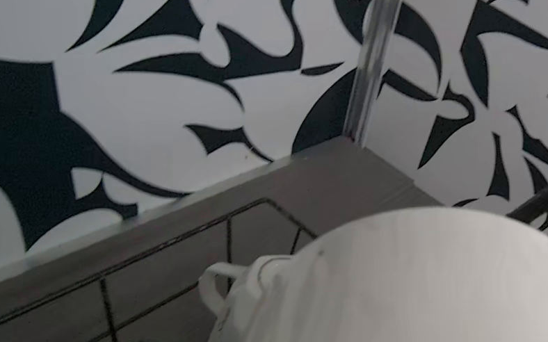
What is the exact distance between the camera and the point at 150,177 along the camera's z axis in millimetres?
672

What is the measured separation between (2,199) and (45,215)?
4.5 centimetres

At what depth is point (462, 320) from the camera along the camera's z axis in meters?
0.058

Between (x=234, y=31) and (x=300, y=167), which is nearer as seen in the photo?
(x=234, y=31)

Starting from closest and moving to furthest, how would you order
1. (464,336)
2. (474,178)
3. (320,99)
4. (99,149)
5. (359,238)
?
1. (464,336)
2. (359,238)
3. (99,149)
4. (474,178)
5. (320,99)

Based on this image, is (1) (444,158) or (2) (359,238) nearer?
(2) (359,238)

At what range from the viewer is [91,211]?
636 mm

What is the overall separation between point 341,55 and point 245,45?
20.5 cm

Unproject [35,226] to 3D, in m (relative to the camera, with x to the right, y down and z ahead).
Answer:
(-0.233, 0.060, 0.600)

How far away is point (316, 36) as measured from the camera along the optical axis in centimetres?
75.8

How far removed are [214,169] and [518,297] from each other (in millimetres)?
690

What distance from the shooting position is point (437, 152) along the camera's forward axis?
81.7 cm

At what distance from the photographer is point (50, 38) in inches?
20.86

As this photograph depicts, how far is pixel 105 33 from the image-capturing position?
560 mm

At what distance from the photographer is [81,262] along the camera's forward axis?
58.3 cm

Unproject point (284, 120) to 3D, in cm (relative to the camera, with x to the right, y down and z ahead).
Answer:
(2.5, -7.4, 79.5)

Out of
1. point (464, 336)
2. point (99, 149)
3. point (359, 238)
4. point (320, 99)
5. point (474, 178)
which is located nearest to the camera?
point (464, 336)

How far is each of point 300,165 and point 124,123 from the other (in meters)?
0.267

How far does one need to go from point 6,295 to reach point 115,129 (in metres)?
0.187

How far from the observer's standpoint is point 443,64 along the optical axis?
767mm

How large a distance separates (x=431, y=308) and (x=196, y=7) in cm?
59.1

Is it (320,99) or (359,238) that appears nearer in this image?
(359,238)

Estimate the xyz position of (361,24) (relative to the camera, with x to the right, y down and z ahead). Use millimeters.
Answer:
(153, -232, 818)
